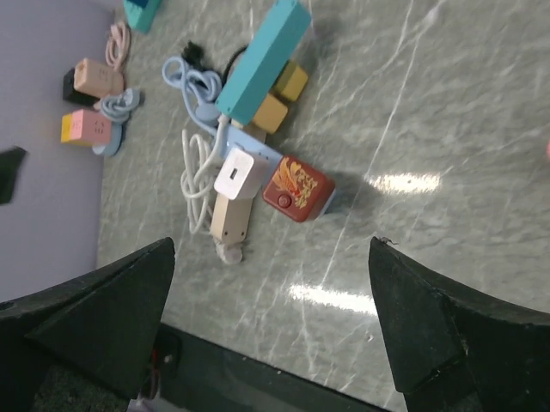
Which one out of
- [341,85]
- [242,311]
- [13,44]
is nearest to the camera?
[341,85]

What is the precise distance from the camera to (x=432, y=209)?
35.1cm

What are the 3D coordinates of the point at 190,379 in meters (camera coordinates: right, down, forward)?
(-0.152, 0.293, 0.558)

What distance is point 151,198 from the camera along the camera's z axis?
2.196 feet

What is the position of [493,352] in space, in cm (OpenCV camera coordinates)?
(3.7, 2.6, 5.8)

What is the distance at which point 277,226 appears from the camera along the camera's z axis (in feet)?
1.555

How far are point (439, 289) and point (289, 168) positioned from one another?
272 mm

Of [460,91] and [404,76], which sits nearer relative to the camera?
[460,91]

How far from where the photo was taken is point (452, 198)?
13.41 inches

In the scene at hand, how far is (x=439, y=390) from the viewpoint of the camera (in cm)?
7.9

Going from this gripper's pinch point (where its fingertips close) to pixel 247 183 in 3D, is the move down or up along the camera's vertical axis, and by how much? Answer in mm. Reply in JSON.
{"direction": "up", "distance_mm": 42}

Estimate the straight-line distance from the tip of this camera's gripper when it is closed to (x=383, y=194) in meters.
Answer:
0.266

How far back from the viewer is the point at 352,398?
0.391 metres

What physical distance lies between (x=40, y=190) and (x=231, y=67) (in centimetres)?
53.0

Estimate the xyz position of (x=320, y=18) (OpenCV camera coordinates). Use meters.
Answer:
(0.053, -0.252, 0.452)

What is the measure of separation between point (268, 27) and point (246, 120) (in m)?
0.114

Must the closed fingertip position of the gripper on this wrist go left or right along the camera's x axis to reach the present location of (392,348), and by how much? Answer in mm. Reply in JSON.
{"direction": "right", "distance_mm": 43}

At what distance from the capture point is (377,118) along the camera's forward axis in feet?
1.295

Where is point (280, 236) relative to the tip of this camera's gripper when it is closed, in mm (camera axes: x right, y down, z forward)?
(4, 26, 320)

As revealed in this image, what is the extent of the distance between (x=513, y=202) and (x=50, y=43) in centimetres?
93.6

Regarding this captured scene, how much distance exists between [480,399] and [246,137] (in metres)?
0.392

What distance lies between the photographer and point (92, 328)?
0.087m

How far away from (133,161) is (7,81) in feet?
1.001

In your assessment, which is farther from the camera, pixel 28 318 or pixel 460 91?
pixel 460 91

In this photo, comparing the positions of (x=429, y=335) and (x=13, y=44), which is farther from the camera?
(x=13, y=44)

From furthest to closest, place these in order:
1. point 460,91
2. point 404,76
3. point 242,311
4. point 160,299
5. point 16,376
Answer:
point 242,311 → point 404,76 → point 460,91 → point 160,299 → point 16,376

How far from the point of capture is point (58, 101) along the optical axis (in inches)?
30.27
